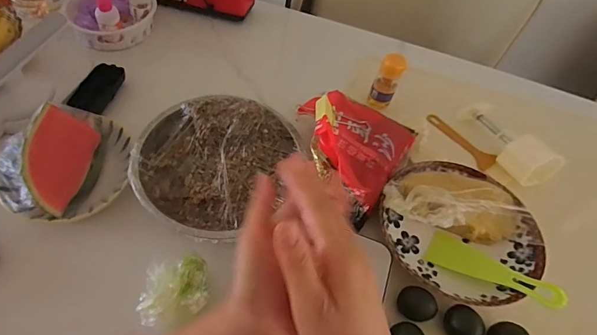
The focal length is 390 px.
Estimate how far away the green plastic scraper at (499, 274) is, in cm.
46.0
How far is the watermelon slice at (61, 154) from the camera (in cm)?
51.3
